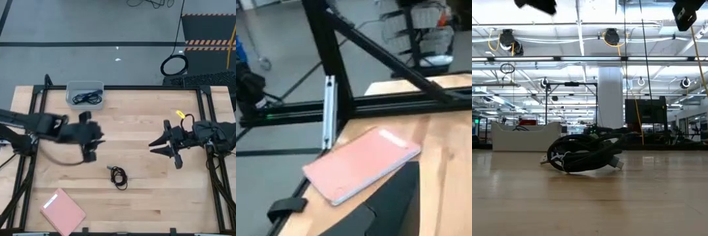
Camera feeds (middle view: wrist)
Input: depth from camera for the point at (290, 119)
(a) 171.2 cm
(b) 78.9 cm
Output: b
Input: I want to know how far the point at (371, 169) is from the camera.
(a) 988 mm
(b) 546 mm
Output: b
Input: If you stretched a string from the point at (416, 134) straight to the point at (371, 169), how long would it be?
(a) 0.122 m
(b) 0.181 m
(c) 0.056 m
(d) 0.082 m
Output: a
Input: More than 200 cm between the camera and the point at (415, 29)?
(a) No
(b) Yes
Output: b
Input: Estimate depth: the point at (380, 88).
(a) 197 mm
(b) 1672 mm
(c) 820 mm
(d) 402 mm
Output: c
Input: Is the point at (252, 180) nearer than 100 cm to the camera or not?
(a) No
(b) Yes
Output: a
